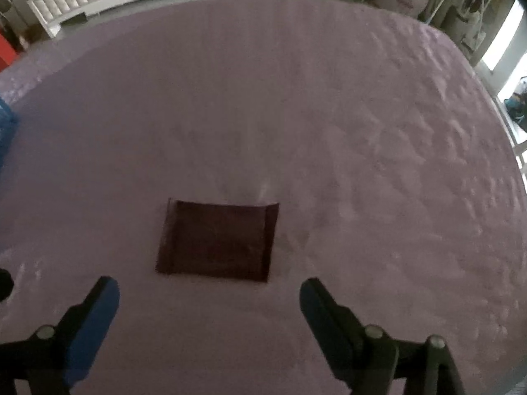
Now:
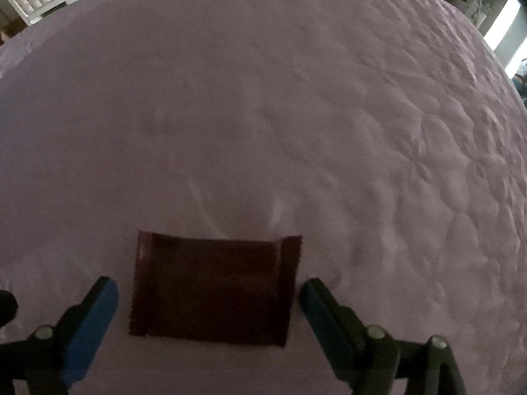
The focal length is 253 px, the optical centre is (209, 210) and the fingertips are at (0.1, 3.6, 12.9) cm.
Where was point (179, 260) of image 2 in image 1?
[193, 219]
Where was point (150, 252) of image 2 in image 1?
[172, 216]
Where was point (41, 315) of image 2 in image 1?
[70, 279]
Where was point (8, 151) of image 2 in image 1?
[48, 142]
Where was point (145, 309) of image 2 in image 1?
[168, 253]
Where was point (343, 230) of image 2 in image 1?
[311, 204]
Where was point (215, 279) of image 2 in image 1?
[218, 232]
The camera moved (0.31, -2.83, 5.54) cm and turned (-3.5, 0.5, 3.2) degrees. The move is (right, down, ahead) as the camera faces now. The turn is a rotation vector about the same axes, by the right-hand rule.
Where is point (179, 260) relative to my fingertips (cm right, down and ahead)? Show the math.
Same point in image 1: (193, 219)
Lens distortion: small
With the camera's turn undone = (193, 219) rotated by (3.5, -0.5, -3.2) degrees = (191, 204)
Disparity in y = 204 - 260 = -56 px
Pixels from centre = 204 - 210 = -6 px
Depth = (focal length * move down - pixels from centre * move ahead) / disparity = (253 * (-2.83) - (-6) * 5.54) / (-56) = (-715.99 - (-33.24)) / (-56) = -682.75 / (-56) = 12.2 cm
Right of the camera = (x - centre x) * depth / focal length = (179 - 209) * 12.2 / 253 = -1.4 cm
Down from the camera = (y - centre y) * depth / focal length = (260 - 210) * 12.2 / 253 = 2.4 cm
From the fingertips = (right, down, depth) - fingertips = (-1.4, 2.4, 12.2) - (0.1, 3.6, 12.9) = (-1.5, -1.2, -0.7) cm
Would the fingertips close on that exact spot? maybe
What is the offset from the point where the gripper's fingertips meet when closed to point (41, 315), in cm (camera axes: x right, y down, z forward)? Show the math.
Same point in image 1: (70, 279)
Lens distortion: too large to triangulate
Depth by eye ≈ 12.4 cm
Right of the camera ≈ -10.5 cm
Down from the camera ≈ 6.6 cm
From the fingertips = (right, down, depth) - fingertips = (-10.5, 6.6, 12.4) - (0.1, 3.6, 12.9) = (-10.6, 3.0, -0.5) cm
Would the fingertips close on that exact spot? no
